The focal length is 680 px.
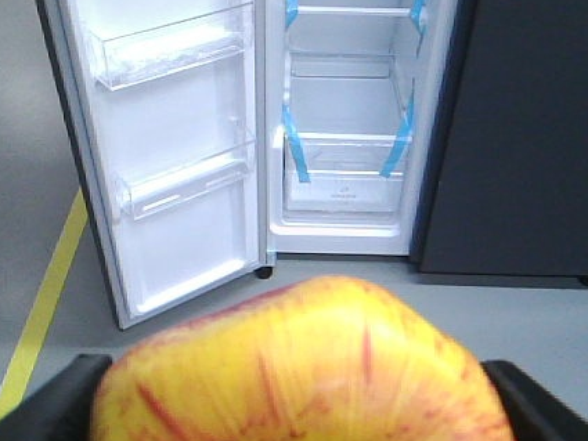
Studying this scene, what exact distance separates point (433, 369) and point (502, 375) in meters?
0.02

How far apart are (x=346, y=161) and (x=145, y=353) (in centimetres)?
150.5

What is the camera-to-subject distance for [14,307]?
1.61 meters

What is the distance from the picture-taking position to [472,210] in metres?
1.53

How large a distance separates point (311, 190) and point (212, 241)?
0.958 ft

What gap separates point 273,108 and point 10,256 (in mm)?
805

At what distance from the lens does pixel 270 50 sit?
4.395 feet

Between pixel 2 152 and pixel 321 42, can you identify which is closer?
pixel 321 42

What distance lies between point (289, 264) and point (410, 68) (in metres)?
0.56

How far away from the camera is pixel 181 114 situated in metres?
1.24

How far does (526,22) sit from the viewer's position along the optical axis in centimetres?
123.6

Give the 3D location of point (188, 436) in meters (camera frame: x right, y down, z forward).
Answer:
(-0.014, 0.028, 0.089)

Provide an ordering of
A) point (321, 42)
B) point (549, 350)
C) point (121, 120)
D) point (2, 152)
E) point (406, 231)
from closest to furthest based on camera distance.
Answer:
point (121, 120) → point (549, 350) → point (406, 231) → point (321, 42) → point (2, 152)

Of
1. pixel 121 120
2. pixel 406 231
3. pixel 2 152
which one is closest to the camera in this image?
pixel 121 120

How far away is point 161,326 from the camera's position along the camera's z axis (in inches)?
60.77

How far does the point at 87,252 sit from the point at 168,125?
25.24 inches

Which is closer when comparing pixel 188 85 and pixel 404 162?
pixel 188 85

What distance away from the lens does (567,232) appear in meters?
1.57

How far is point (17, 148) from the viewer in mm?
2092

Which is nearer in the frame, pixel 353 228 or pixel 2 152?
pixel 353 228

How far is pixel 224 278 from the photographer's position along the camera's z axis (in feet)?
5.19

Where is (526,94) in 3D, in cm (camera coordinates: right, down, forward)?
(45.1, -24.4, 133.3)

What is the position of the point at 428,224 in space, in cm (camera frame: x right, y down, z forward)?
(30.8, 1.0, 156.8)
